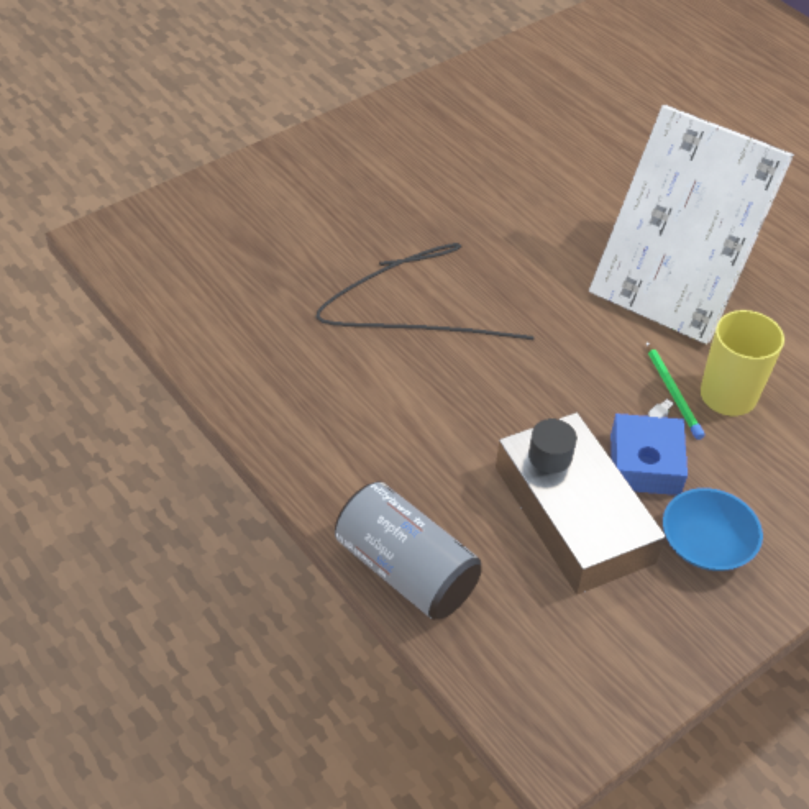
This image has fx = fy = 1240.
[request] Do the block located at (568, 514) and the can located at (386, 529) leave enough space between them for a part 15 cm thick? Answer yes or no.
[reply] No
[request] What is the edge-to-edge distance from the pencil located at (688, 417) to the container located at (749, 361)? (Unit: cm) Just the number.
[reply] 2
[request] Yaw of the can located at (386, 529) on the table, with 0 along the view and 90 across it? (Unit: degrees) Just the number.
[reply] 48
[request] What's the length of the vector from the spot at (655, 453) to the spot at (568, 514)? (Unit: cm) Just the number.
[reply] 13
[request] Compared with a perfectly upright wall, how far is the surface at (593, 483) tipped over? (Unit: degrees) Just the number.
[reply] 90
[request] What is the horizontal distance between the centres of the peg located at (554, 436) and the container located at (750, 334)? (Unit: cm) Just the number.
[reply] 23
